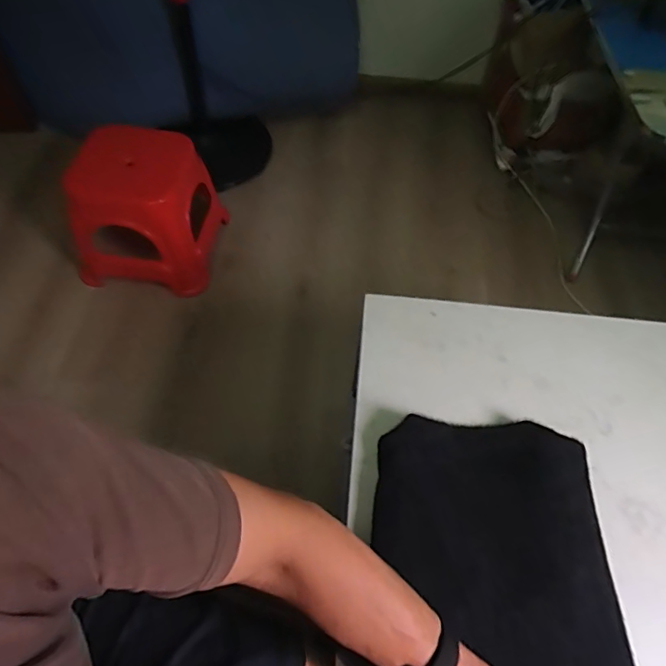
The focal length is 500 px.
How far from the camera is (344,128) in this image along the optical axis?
1488 millimetres

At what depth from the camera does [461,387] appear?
2.080 feet

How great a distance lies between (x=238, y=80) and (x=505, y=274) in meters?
0.92

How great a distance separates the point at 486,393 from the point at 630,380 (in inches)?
7.62

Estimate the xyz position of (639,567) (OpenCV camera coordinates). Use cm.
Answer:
(32.3, 24.7, 53.1)

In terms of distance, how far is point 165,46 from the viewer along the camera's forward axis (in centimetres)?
134.1

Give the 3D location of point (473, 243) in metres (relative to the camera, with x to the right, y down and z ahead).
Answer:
(0.370, -0.235, 1.329)

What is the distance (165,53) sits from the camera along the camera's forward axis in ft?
4.47

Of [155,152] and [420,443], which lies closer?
[420,443]

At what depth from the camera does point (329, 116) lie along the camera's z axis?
1.51 metres

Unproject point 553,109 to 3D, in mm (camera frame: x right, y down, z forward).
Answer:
(564, -572, 1288)

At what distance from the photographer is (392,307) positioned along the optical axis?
2.263ft

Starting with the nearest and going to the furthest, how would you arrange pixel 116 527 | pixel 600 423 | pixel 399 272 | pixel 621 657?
pixel 116 527
pixel 621 657
pixel 600 423
pixel 399 272

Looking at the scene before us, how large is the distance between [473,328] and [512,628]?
34.4cm

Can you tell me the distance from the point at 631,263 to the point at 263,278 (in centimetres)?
97.7

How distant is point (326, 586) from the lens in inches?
13.91

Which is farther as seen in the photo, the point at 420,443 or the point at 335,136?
the point at 335,136

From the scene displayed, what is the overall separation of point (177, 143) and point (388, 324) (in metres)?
0.69

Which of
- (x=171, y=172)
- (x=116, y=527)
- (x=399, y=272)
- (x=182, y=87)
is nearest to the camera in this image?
(x=116, y=527)

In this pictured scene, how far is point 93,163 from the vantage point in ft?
3.46

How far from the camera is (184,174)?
103.4 centimetres

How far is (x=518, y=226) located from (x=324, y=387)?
2.172 ft

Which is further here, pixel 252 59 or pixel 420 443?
pixel 252 59
